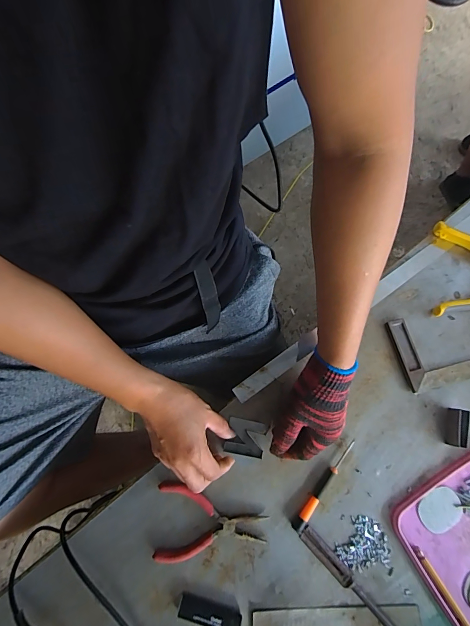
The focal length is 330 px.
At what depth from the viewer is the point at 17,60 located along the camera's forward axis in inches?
6.49

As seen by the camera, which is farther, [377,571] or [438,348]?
[438,348]

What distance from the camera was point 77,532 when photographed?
444 millimetres

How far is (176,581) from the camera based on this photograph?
43.7 centimetres

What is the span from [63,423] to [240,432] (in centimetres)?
26.0

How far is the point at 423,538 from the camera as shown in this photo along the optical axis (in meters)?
0.454

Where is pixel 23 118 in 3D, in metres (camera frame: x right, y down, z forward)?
(-0.122, -0.112, 0.192)

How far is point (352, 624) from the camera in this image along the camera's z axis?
0.429 meters

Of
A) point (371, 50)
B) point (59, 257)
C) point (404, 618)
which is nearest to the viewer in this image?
point (371, 50)

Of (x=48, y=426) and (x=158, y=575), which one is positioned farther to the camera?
(x=48, y=426)

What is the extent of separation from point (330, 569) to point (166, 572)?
0.703 ft

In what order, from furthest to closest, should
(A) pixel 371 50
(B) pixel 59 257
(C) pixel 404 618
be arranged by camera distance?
(C) pixel 404 618
(B) pixel 59 257
(A) pixel 371 50

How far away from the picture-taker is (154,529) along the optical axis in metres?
0.448

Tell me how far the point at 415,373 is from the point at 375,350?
6.6 centimetres

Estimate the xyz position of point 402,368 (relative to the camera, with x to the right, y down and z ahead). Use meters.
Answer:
(0.256, 0.085, 0.513)

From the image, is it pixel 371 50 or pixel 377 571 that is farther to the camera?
pixel 377 571

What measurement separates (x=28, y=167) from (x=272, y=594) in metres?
0.540

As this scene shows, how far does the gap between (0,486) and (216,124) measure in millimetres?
537

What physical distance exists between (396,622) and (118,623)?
0.351 metres

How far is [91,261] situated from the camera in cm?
32.3

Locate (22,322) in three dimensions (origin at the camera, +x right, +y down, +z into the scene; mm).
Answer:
(-210, 9, 330)

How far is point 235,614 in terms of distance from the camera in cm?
42.7

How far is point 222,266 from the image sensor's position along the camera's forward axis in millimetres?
454
